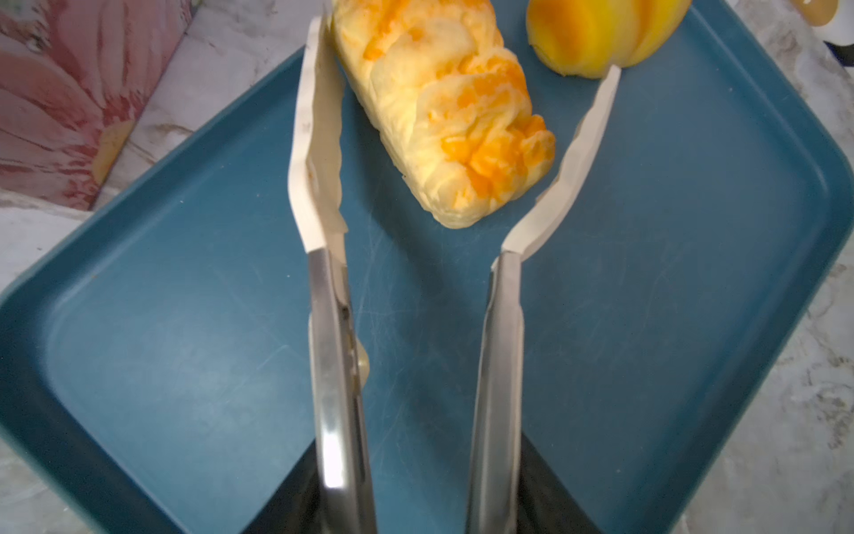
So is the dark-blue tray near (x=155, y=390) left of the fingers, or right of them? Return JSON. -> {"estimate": "left"}
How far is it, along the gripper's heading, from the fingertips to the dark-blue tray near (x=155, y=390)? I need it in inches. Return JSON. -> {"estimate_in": 1.1}
